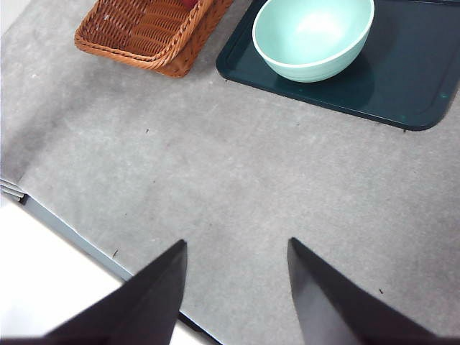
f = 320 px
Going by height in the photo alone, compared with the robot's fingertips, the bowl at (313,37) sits higher.
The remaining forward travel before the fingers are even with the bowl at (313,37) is 310mm.
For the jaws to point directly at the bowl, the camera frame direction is up.
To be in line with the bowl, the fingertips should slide 91mm right.
